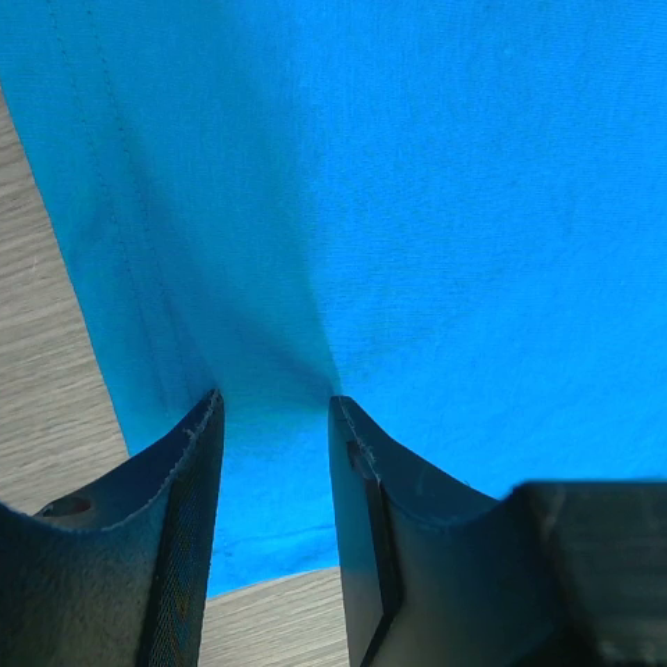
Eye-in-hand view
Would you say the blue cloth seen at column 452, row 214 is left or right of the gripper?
Right.
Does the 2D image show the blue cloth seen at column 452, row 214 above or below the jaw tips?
Above.
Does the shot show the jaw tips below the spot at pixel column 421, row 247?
Yes.
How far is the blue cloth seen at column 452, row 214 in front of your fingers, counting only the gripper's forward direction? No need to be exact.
0.03 m.
